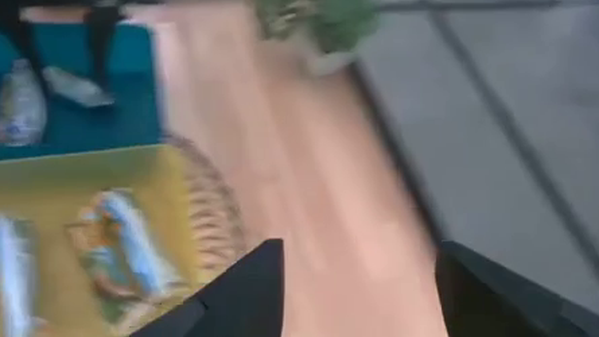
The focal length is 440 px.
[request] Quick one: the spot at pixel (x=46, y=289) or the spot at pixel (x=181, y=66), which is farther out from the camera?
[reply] Looks like the spot at pixel (x=181, y=66).
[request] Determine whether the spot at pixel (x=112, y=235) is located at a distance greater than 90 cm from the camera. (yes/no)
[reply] no
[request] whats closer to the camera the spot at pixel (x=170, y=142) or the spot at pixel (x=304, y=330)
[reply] The spot at pixel (x=304, y=330).
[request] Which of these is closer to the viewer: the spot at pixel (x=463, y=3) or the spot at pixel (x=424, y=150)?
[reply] Pretty sure it's the spot at pixel (x=424, y=150).
